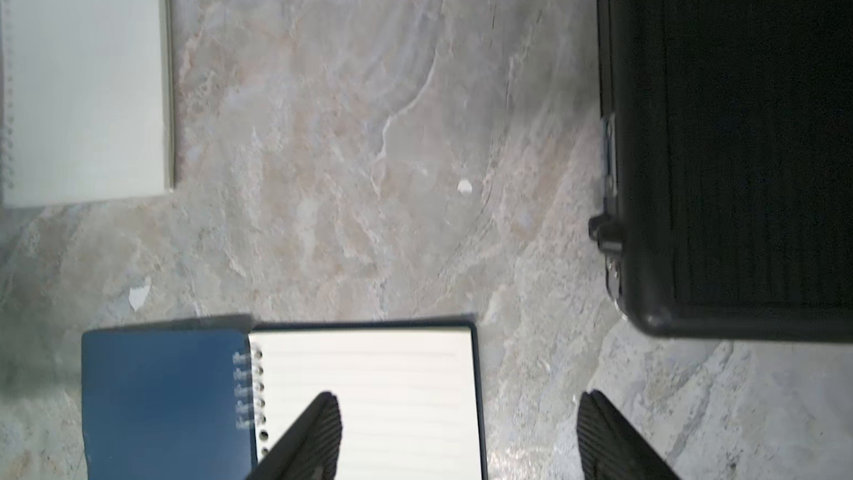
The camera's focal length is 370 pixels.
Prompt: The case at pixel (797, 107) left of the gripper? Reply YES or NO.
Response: NO

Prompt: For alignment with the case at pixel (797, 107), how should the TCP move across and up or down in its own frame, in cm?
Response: right 13 cm, then up 6 cm

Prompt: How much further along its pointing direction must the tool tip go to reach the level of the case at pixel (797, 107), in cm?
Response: 7 cm

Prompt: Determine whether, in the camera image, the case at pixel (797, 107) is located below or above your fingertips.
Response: above

